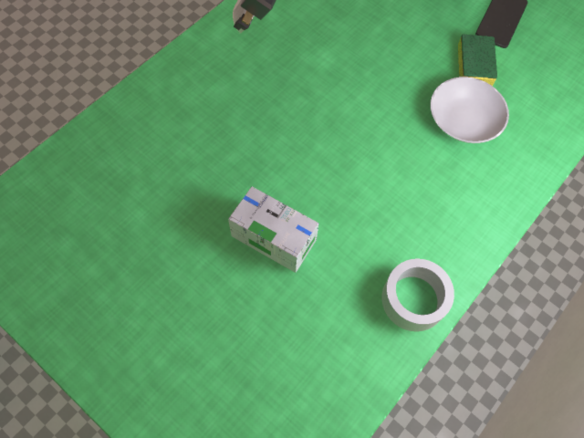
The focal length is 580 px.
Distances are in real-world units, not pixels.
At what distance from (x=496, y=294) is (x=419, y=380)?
0.339 meters

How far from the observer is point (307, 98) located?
3.496ft

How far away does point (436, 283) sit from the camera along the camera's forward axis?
897 mm

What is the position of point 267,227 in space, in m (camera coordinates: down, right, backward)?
(0.013, -0.037, -0.880)

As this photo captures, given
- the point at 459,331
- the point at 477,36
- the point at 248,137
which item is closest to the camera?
the point at 248,137

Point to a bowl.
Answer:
(469, 109)

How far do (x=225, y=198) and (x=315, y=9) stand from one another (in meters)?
0.453

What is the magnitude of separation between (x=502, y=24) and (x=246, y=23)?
57.4 centimetres

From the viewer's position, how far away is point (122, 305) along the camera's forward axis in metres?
0.899

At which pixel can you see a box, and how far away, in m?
(273, 229), 0.879 m

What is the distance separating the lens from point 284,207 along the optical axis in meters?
0.895

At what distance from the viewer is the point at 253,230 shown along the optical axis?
87.8 centimetres

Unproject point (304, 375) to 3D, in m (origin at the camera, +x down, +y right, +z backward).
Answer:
(0.234, 0.018, -0.859)

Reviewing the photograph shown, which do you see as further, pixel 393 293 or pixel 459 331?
pixel 459 331

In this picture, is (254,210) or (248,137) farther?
(248,137)

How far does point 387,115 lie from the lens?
1.054 m

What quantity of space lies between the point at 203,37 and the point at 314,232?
48.0 cm

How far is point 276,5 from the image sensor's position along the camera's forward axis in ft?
3.792

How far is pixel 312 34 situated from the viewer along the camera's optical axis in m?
1.128

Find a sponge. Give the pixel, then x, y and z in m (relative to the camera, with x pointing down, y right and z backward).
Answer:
[477,57], at (-0.304, 0.351, -1.076)
